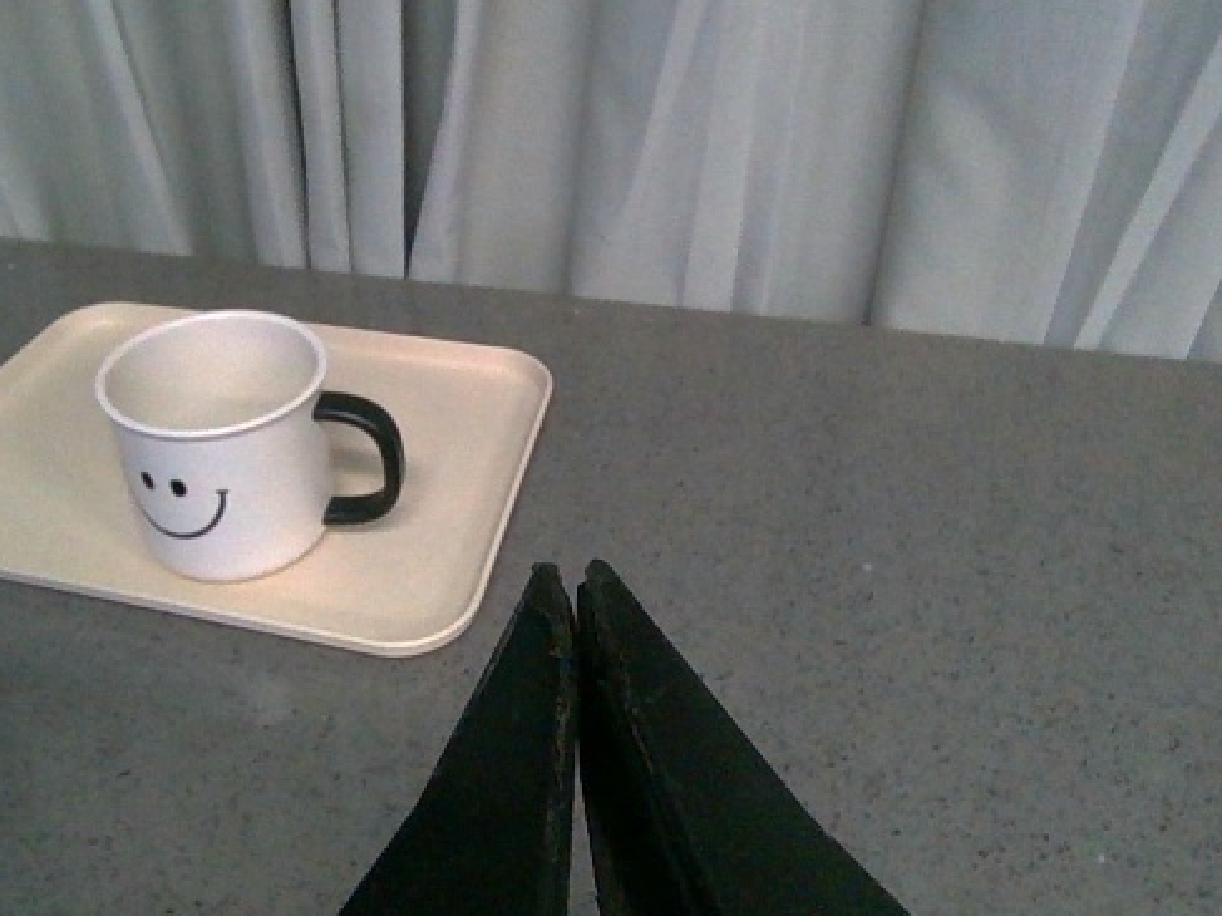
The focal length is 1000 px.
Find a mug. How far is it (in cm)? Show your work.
Pixel: (217, 400)
Opposite edges: (212, 311), (298, 558)
Size in pixels = sqrt((298 - 212)^2 + (558 - 311)^2) = 262 px
Real size ≈ 11.5 cm
Distance = focal length * real size / size in pixels = 1000 * 11.5 / 262 = 43.9 cm
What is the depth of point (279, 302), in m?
0.654
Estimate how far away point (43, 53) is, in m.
0.661
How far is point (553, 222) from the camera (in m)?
0.636
